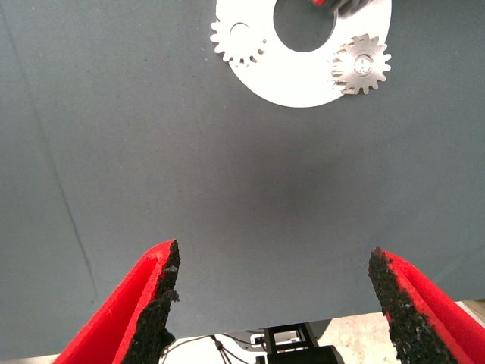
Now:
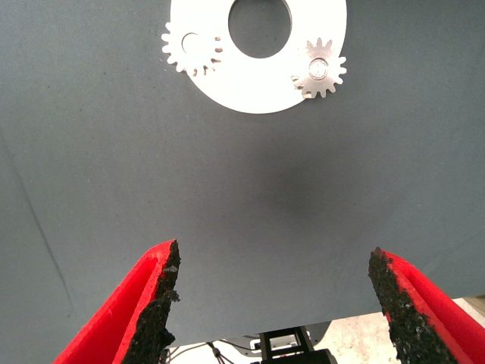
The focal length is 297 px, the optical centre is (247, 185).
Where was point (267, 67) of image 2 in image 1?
[308, 61]
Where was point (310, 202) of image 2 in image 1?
[339, 198]
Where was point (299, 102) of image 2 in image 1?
[337, 98]
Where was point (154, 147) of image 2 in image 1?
[190, 136]
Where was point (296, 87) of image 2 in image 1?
[336, 83]
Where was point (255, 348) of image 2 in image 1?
[255, 342]
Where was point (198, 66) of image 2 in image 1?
[245, 56]
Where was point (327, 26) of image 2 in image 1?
[371, 22]
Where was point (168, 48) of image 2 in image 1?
[216, 37]
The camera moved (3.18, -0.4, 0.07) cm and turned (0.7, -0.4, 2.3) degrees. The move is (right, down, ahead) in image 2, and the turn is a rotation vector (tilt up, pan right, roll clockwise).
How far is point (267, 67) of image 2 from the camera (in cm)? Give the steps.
Match in image 1: (308, 61)
Lens distortion: small
Without the rotation = (308, 61) rotated by (-0.7, 0.4, -2.3) degrees = (305, 63)
Parallax in x = 305 − 267 = 38 px
Pixels from centre = 305 − 247 = 58 px
Depth = (focal length × move right − pixels from centre × move ahead) / parallax = (297 × 3.18 − 58 × 0.07) / 38 = (944.46 − 4.06) / 38 = 940.4 / 38 = 24.7 cm
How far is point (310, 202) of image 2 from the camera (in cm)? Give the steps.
Match in image 1: (339, 198)
Lens distortion: small
Without the rotation = (339, 198) rotated by (-0.7, 0.4, -2.3) degrees = (342, 198)
Parallax in x = 342 − 310 = 32 px
Pixels from centre = 342 − 247 = 95 px
Depth = (focal length × move right − pixels from centre × move ahead) / parallax = (297 × 3.18 − 95 × 0.07) / 32 = (944.46 − 6.65) / 32 = 937.81 / 32 = 29.3 cm
